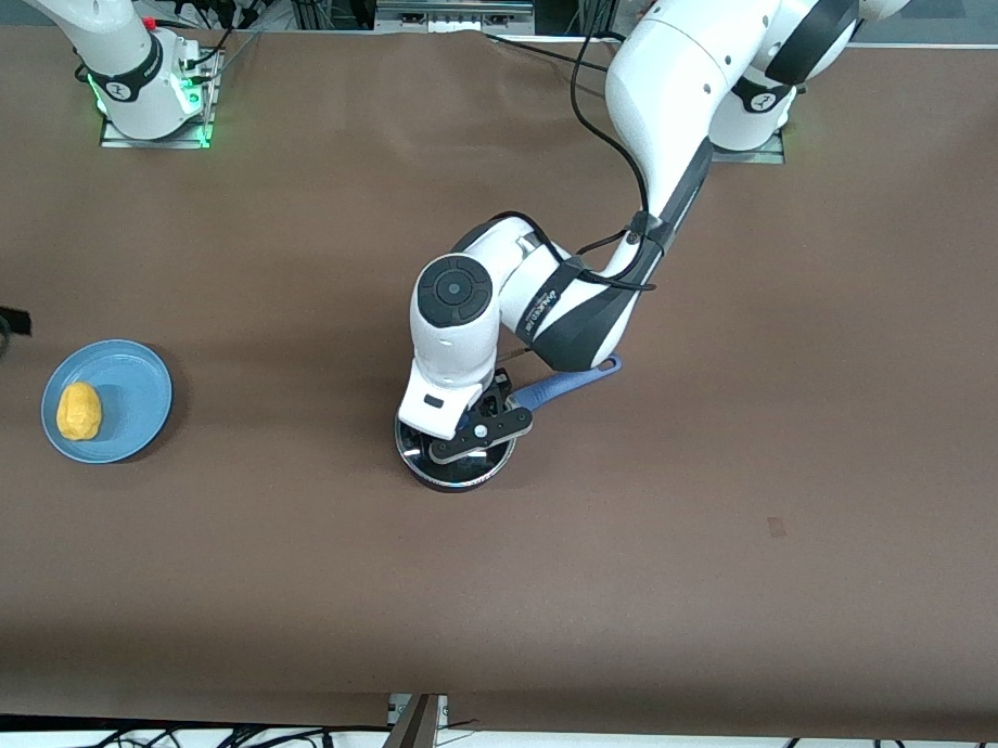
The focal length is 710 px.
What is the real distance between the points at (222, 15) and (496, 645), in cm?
204.2
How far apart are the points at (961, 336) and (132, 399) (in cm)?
132.3
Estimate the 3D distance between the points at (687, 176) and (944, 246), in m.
0.831
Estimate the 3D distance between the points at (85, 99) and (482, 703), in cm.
121.9
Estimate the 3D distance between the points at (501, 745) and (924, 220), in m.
1.105
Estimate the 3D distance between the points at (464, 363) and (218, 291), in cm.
63.5
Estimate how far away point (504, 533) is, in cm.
103.7
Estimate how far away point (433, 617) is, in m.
1.002
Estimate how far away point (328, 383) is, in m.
1.110
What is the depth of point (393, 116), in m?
1.264
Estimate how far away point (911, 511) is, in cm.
105.1
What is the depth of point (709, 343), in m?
1.137
